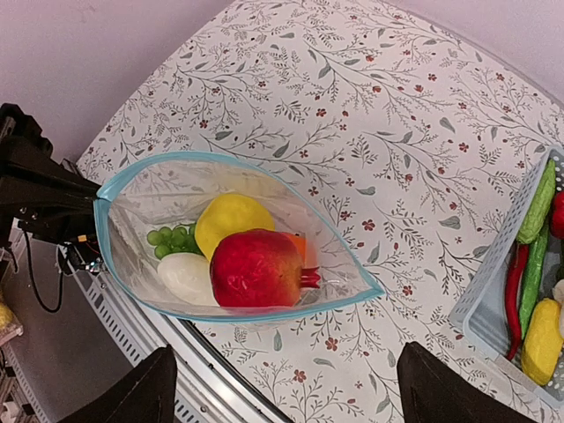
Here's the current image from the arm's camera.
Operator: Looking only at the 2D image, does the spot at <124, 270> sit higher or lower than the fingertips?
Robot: higher
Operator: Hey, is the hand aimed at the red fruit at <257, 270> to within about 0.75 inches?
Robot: no
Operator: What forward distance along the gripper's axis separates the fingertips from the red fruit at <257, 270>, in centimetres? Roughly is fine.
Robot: 10 centimetres
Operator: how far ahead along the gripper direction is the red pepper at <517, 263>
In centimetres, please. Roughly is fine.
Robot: 19 centimetres
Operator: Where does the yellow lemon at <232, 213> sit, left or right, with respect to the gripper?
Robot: left
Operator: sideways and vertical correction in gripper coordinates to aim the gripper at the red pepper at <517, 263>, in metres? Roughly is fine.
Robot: right by 0.32 metres; down by 0.11 metres
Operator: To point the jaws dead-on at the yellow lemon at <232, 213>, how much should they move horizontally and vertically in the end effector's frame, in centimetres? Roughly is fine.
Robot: left by 5 centimetres; down by 3 centimetres
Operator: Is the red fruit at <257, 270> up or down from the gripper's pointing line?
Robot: down
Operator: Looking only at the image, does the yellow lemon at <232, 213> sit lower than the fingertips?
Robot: no
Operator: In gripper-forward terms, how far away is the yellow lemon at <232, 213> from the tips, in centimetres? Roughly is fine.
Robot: 17 centimetres
